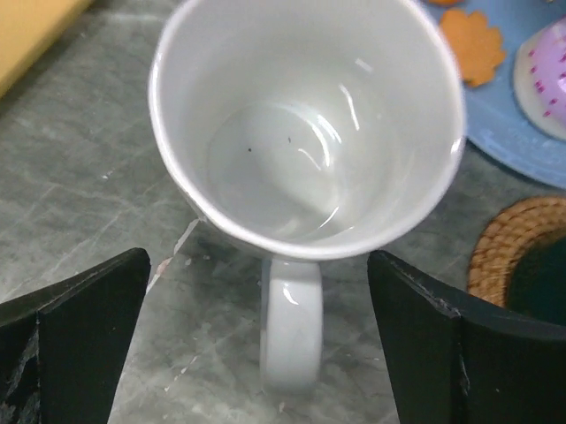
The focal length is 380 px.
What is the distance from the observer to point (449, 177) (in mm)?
105

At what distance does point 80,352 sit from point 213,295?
93 millimetres

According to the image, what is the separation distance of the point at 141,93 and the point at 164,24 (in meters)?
0.041

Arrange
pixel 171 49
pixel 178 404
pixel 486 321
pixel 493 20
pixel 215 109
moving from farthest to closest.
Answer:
pixel 493 20
pixel 178 404
pixel 215 109
pixel 171 49
pixel 486 321

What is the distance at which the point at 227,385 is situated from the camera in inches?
7.05

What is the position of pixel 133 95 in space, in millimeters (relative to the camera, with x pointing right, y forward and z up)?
(-77, 194, 60)

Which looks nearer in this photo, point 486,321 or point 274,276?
point 486,321

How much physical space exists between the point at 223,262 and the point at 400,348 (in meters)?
0.100

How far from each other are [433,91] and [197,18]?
0.240 ft

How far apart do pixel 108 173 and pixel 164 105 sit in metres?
0.101

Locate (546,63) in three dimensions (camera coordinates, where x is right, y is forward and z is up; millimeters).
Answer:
(133, 196, 75)

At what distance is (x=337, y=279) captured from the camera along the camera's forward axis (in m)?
0.194

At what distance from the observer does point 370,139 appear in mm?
146

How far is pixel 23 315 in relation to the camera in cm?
7.5

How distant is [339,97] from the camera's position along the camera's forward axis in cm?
15.2

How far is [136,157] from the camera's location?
0.622 ft

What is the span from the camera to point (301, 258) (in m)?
0.097

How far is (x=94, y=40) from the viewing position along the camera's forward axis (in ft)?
0.642

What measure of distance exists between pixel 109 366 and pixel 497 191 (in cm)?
20.8

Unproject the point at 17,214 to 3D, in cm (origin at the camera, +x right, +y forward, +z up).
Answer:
(-12.6, 17.7, -0.1)

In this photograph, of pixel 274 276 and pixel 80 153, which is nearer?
pixel 274 276

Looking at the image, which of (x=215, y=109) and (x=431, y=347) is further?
(x=215, y=109)

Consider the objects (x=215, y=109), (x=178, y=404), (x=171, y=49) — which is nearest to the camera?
(x=171, y=49)
